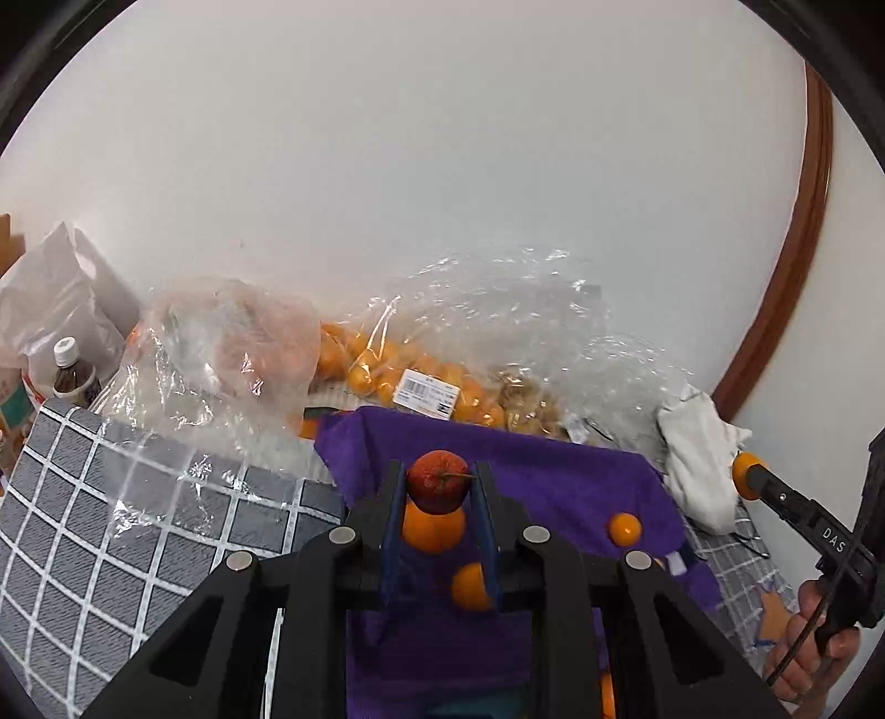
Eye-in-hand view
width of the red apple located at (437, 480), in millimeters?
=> 21 millimeters.
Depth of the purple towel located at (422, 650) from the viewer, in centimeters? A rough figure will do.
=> 15 centimeters.
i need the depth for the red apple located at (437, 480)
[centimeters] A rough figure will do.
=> 11 centimeters.
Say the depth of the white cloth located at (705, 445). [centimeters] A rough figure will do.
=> 34 centimeters.
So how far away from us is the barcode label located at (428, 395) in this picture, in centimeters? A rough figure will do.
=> 33 centimeters.
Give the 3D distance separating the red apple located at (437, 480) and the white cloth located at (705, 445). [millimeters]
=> 426 millimeters.
